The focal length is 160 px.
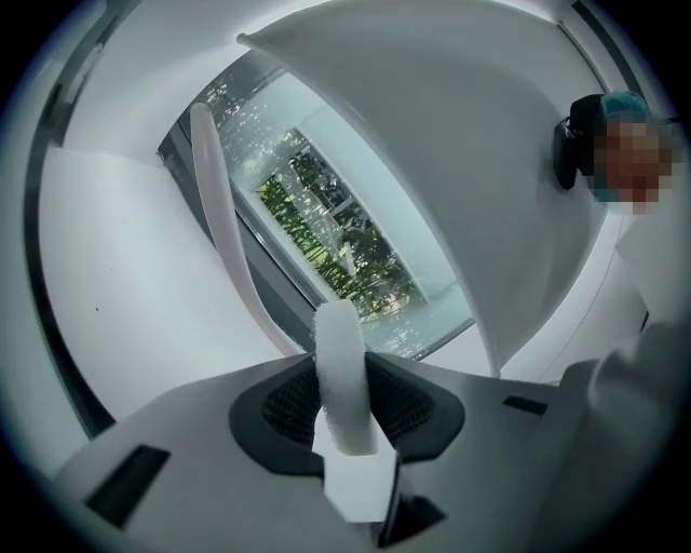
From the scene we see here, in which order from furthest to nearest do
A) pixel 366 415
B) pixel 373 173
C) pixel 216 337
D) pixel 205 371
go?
pixel 373 173, pixel 216 337, pixel 205 371, pixel 366 415

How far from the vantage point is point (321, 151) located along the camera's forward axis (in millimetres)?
439

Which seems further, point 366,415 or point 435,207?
point 435,207

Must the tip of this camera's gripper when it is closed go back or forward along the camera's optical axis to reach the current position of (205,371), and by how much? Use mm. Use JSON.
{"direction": "forward", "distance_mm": 24}

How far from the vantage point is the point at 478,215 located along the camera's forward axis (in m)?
0.159

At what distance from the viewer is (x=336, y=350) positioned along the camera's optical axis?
98mm

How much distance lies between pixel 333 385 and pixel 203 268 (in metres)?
0.261

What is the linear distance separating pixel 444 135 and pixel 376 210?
0.321 metres

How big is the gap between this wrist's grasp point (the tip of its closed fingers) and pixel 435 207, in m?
0.170

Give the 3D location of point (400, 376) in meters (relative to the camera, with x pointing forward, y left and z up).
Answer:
(0.072, -0.028, -0.051)

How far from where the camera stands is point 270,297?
0.928ft

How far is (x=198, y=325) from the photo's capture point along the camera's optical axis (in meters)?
0.158

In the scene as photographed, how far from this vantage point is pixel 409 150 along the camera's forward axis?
0.147 metres

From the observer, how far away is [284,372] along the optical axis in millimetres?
74

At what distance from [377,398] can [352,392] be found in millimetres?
17

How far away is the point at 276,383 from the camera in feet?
0.205

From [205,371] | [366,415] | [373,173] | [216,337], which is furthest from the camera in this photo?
[373,173]

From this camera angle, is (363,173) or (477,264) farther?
(363,173)

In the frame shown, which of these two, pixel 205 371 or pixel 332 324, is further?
pixel 205 371

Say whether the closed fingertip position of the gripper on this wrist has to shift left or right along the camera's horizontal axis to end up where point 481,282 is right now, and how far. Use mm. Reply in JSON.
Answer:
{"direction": "right", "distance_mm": 176}

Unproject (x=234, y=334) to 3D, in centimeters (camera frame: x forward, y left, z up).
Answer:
(20.1, 15.8, -8.6)

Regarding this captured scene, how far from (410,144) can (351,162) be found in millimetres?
356

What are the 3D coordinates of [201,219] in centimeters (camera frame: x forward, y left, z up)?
(24.7, 27.6, 10.5)

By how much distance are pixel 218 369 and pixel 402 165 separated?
0.316 meters

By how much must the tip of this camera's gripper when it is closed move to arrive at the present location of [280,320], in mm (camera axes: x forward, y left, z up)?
(187, 132, -35)

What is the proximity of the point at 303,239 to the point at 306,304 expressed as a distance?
31.4 cm

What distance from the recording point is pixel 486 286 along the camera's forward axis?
7.18 inches
